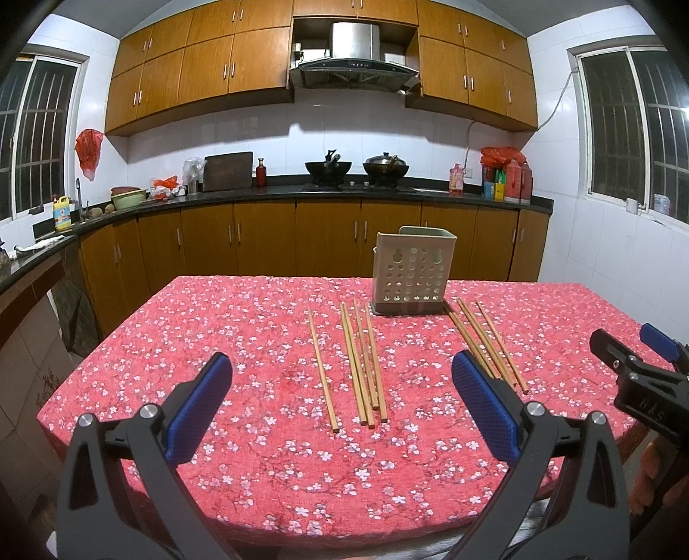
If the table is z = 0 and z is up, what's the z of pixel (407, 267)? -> 3.4 inches
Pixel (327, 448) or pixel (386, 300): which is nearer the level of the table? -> Pixel (327, 448)
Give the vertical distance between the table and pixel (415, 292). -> 1.7 inches
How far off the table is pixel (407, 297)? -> 1.3 inches
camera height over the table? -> 8.9 inches
